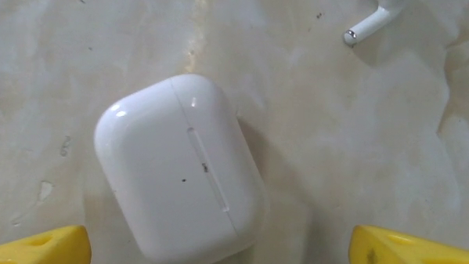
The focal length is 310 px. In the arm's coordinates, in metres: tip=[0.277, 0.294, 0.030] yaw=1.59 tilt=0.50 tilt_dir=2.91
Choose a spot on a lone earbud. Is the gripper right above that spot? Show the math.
Lone earbud: at (382, 0)
Going straight down, the gripper lands at: (220, 241)
Gap right in the image ≈ 0.064 m
Gap up in the image ≈ 0.083 m
Image right, in the arm's axes = (cos(yaw), sin(yaw)) = (cos(1.59), sin(1.59)) = (-0.019, 1.000)
Image up, in the arm's axes = (-sin(yaw), cos(yaw)) = (-1.000, -0.019)
Move = gap right × image right + gap up × image up = 0.064 × (-0.019, 1.000) + 0.083 × (-1.000, -0.019) = (-0.084, 0.062) m
Goal = tip + move = (0.277, 0.294) + (-0.084, 0.062) = (0.193, 0.356) m
Length of the move = √((-0.084)² + 0.062²) = 0.104 m
Lined up (within 0.02 m)? 0.104 ≥ 0.02, so no
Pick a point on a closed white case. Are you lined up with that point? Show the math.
Closed white case: at (180, 170)
Going straight down, the gripper lands at: (220, 241)
Gap right in the image ≈ -0.012 m
Gap up in the image ≈ 0.023 m
Image right, in the arm's axes = (cos(yaw), sin(yaw)) = (cos(1.59), sin(1.59)) = (-0.019, 1.000)
Image up, in the arm's axes = (-sin(yaw), cos(yaw)) = (-1.000, -0.019)
Move = gap right × image right + gap up × image up = -0.012 × (-0.019, 1.000) + 0.023 × (-1.000, -0.019) = (-0.023, -0.012) m
Goal = tip + move = (0.277, 0.294) + (-0.023, -0.012) = (0.254, 0.282) m
Length of the move = √((-0.023)² + (-0.012)²) = 0.026 m
Lined up (within 0.02 m)? 0.026 ≥ 0.02, so no
